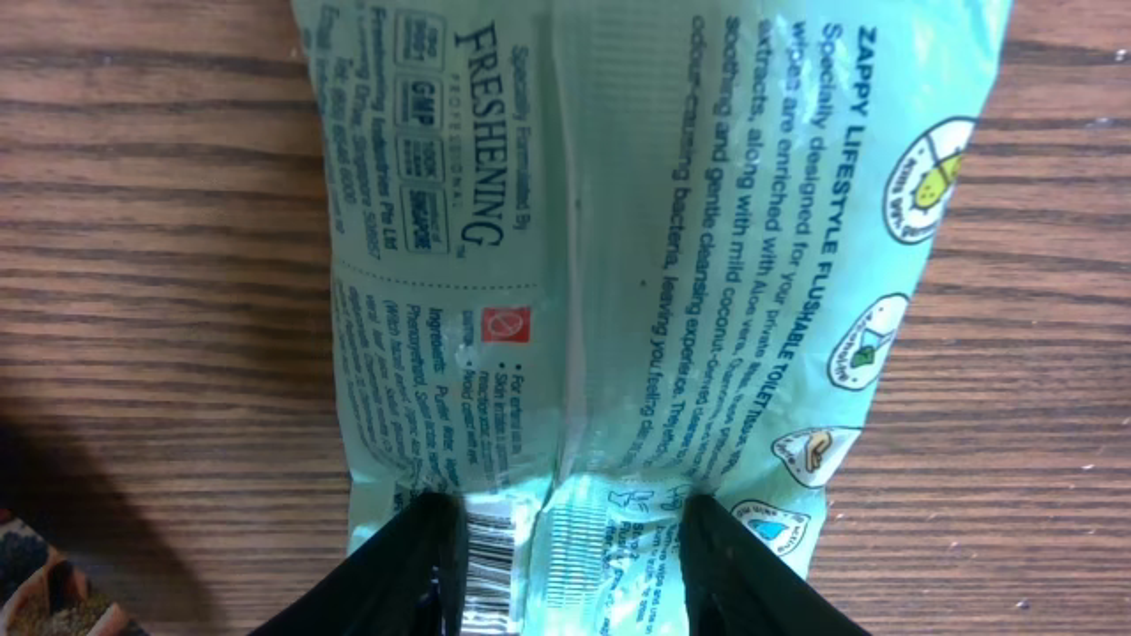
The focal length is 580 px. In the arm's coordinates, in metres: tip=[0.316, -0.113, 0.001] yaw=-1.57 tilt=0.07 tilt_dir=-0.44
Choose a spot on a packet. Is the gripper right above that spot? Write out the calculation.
Packet: at (642, 175)
Where the gripper would land: (562, 522)
Gap right in the picture ~ 0.009 m
Gap up in the picture ~ 0.057 m
Picture right, in the arm's axes = (cos(yaw), sin(yaw)) = (cos(-1.57), sin(-1.57)) = (0.001, -1.000)
Picture up, in the arm's axes = (-sin(yaw), cos(yaw)) = (1.000, 0.001)
Move = gap right * picture right + gap up * picture up = 0.009 * (0.001, -1.000) + 0.057 * (1.000, 0.001) = (0.057, -0.009) m
Target = tip + move = (0.316, -0.113) + (0.057, -0.009) = (0.373, -0.122) m
Length of the move = sqrt(0.057**2 + (-0.009)**2) = 0.058 m
Lined up (within 0.02 m)? 0.058 >= 0.02, so no
